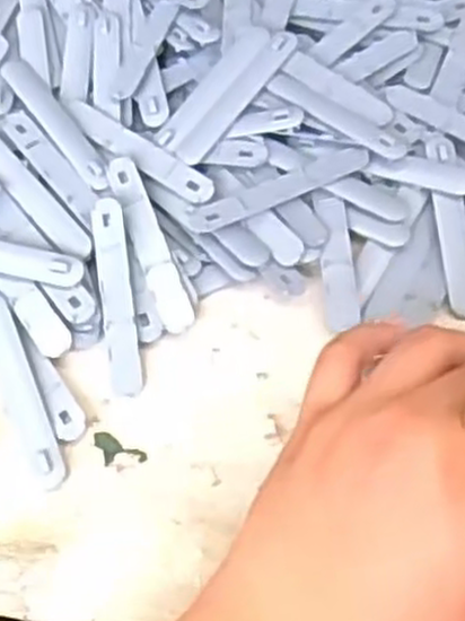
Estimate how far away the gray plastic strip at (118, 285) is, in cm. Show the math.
Edges: (105, 198), (128, 396)
Real span ≈ 9.0 cm
Span in pixels = √((128 − 105)² + (396 − 198)²) = 199 px
Focal length ≈ 880 px
Distance = focal length × real span / span in pixels = 880 × 9.0 / 199 = 39.8 cm
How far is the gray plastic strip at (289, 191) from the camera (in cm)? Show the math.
Edges: (191, 225), (367, 153)
Real span ≈ 9.1 cm
Span in pixels = √((367 − 191)² + (225 − 153)²) = 190 px
Distance = focal length × real span / span in pixels = 880 × 9.1 / 190 = 42.1 cm
